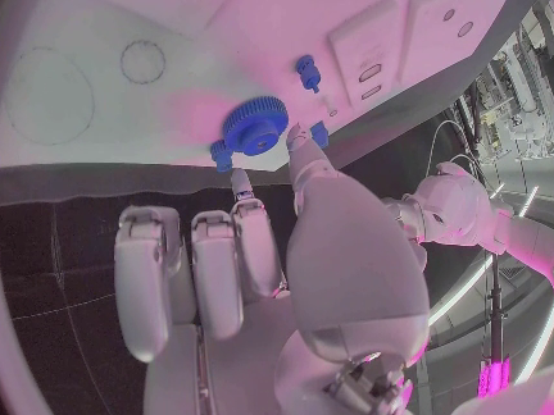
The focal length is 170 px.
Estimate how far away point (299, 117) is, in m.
0.183
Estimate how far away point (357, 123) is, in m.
0.275
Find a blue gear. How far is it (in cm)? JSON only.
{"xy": [257, 124], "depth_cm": 13.6}
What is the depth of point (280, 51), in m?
0.095
